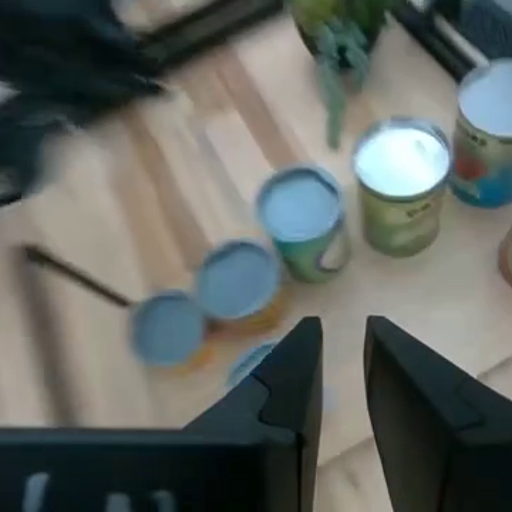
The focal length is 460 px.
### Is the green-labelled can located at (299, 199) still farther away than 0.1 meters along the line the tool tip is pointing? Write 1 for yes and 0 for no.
1

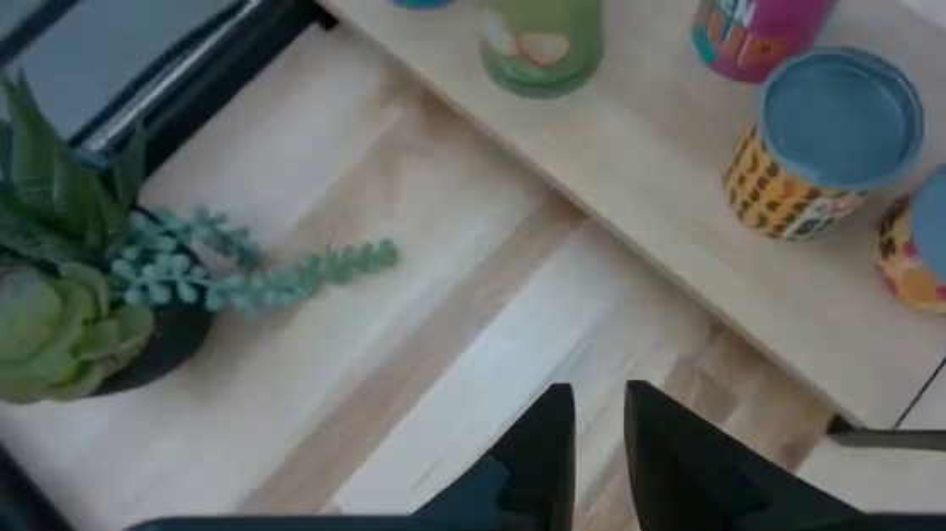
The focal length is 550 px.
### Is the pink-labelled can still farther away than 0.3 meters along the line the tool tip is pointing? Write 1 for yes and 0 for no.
0

